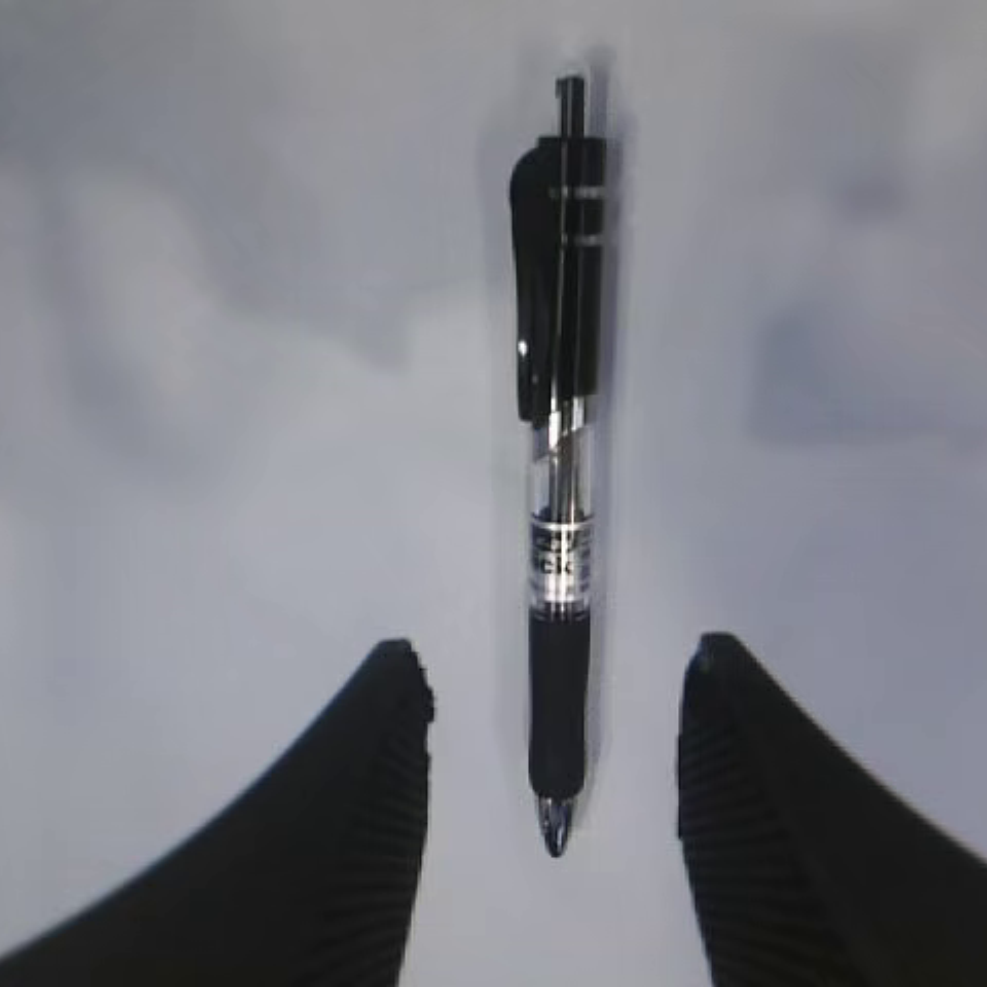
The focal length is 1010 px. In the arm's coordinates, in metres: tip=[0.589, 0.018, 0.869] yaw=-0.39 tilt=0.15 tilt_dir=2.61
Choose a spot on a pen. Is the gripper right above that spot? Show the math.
Pen: pixel (560, 537)
Spot straight below the gripper: (595, 449)
Gap right in the image ≈ -0.006 m
Gap up in the image ≈ -0.015 m
Image right, in the arm's axes = (cos(yaw), sin(yaw)) = (cos(-0.39), sin(-0.39)) = (0.925, -0.380)
Image up, in the arm's axes = (-sin(yaw), cos(yaw)) = (0.380, 0.925)
Move = gap right × image right + gap up × image up = -0.006 × (0.925, -0.380) + (-0.015) × (0.380, 0.925) = (-0.011, -0.012) m
New position = tip + move = (0.589, 0.018) + (-0.011, -0.012) = (0.578, 0.006) m
Length of the move = √((-0.011)² + (-0.012)²) = 0.016 m
Lined up (within 0.02 m)? 0.016 < 0.02, so yes
